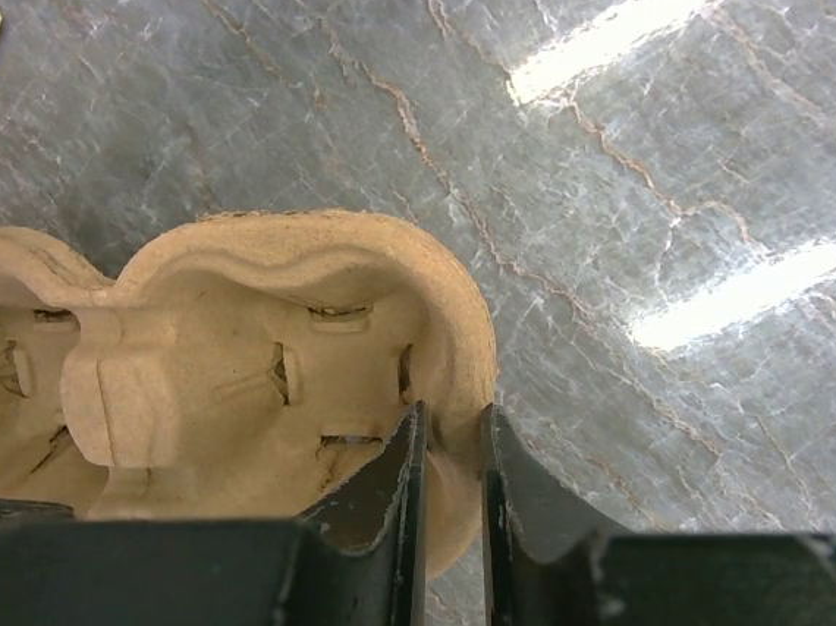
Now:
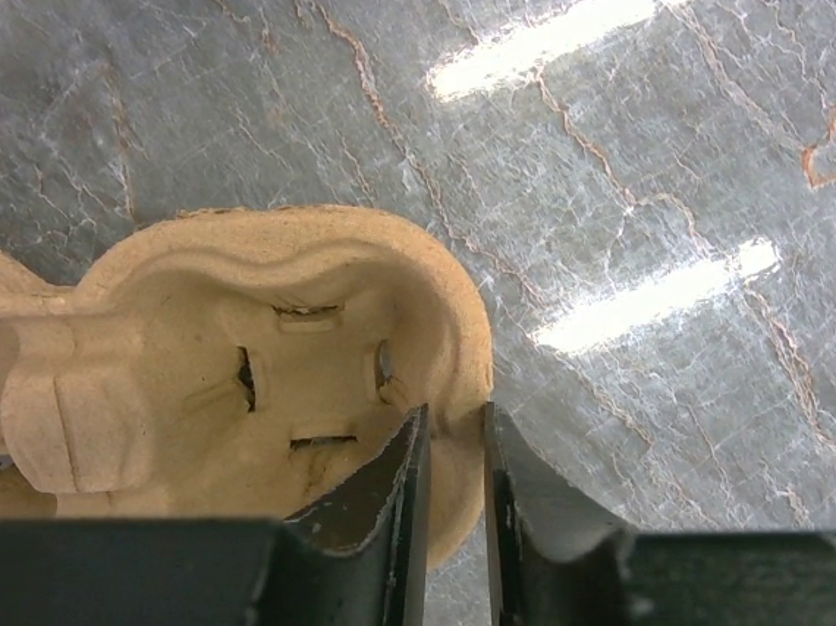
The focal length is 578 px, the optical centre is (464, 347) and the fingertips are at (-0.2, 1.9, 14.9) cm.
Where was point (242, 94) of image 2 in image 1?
[301, 151]
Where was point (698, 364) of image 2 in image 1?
[764, 372]
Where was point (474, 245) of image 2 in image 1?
[522, 269]
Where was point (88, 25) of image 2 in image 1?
[173, 109]
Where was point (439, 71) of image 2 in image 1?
[475, 108]
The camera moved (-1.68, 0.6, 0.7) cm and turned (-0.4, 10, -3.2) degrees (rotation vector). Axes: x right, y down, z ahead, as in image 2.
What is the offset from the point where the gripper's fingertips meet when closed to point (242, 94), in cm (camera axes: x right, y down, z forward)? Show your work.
Same point in image 1: (301, 151)
Lens distortion: small
Corrected for the turn = (301, 151) rotated by (0.4, -10, 3.2) degrees = (197, 121)
Parallax in x = 197 − 242 = -45 px
Pixels from centre = 197 − 464 = -267 px
Depth = (focal length × move right − pixels from centre × move ahead) / parallax = (578 × (-1.68) − (-267) × 0.7) / (-45) = (-971.04 − (-186.9)) / (-45) = -784.14 / (-45) = 17.4 cm
Right of the camera = (x − centre x) × depth / focal length = (242 − 464) × 17.4 / 578 = -6.7 cm
Down from the camera = (y − centre y) × depth / focal length = (94 − 347) × 17.4 / 578 = -7.6 cm
From the fingertips = (right, down, depth) − fingertips = (-6.7, -7.6, 17.4) − (-0.2, 1.9, 14.9) = (-6.5, -9.5, 2.5) cm
If I closed now, would that point be between the fingertips? no
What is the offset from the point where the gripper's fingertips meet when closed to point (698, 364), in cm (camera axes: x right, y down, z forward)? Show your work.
Same point in image 1: (764, 372)
Lens distortion: small
Corrected for the turn = (764, 372) rotated by (0.4, -10, 3.2) degrees = (644, 379)
Parallax in x = 644 − 698 = -54 px
Pixels from centre = 644 − 464 = 180 px
Depth = (focal length × move right − pixels from centre × move ahead) / parallax = (578 × (-1.68) − 180 × 0.7) / (-54) = (-971.04 − 126) / (-54) = -1097.04 / (-54) = 20.3 cm
Right of the camera = (x − centre x) × depth / focal length = (698 − 464) × 20.3 / 578 = 8.2 cm
Down from the camera = (y − centre y) × depth / focal length = (364 − 347) × 20.3 / 578 = 0.6 cm
From the fingertips = (right, down, depth) − fingertips = (8.2, 0.6, 20.3) − (-0.2, 1.9, 14.9) = (8.4, -1.3, 5.4) cm
If I closed now, would that point be between the fingertips? no
